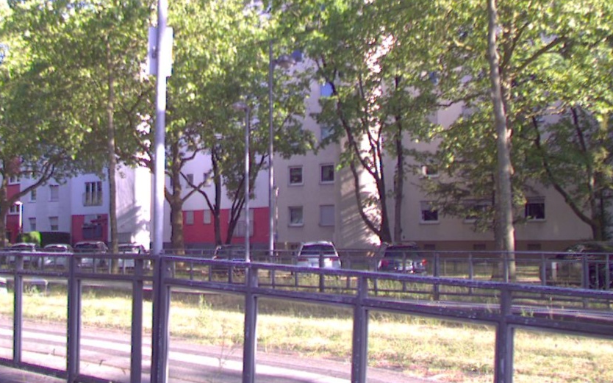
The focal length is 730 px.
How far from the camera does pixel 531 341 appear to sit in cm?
1015

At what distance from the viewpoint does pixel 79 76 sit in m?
29.0

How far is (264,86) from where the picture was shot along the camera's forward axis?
32167 mm

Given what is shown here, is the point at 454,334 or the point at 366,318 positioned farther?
the point at 366,318

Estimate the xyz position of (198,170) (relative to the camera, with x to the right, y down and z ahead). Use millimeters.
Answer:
(-8368, -1531, 55569)

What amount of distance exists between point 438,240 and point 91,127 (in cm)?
2243

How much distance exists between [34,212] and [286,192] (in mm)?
26949

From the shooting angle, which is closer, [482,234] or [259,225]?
[482,234]

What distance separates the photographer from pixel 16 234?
2563 inches

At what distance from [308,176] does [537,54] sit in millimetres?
24386

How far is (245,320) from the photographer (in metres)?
13.0

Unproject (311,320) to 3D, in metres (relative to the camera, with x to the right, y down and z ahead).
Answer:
(0.06, 2.25, 13.12)

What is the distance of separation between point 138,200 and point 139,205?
0.34m

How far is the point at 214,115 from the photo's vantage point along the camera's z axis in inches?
1014

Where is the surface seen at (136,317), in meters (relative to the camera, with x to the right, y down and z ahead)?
(-3.09, 2.22, 12.93)

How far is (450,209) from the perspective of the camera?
131ft

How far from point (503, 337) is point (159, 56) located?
7.72 meters

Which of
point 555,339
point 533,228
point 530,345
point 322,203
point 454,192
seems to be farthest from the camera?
point 322,203

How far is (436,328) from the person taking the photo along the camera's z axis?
12.0 m

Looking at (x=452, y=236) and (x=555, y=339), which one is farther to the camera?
(x=452, y=236)

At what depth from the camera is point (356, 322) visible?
13.1 m

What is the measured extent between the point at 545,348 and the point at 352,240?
1344 inches

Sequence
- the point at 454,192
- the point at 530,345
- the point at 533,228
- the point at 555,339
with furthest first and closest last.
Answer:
the point at 533,228 → the point at 454,192 → the point at 555,339 → the point at 530,345
